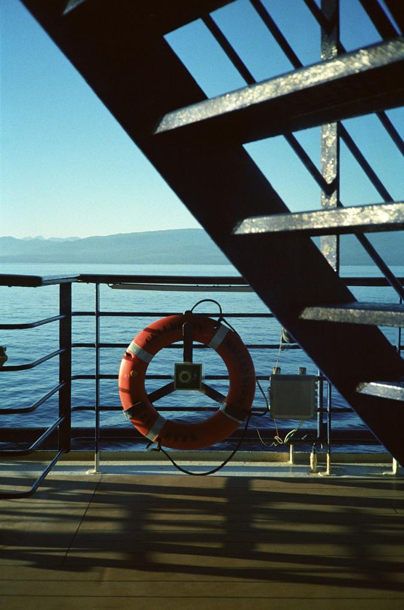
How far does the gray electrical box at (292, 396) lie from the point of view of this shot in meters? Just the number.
4.50
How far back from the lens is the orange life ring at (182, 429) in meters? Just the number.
4.45
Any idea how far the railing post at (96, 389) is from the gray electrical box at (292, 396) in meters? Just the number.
1.09
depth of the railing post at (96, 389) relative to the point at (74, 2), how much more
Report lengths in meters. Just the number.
1.68
